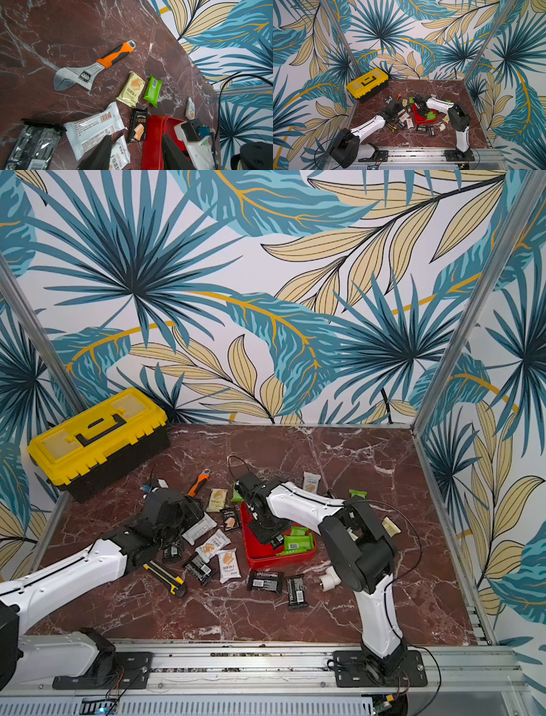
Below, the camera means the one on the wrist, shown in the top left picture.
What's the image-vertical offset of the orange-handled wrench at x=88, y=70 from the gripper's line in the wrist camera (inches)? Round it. up 1 inch
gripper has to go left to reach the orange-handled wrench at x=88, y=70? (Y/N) Y
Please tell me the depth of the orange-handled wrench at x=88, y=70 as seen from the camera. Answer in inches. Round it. 7 inches
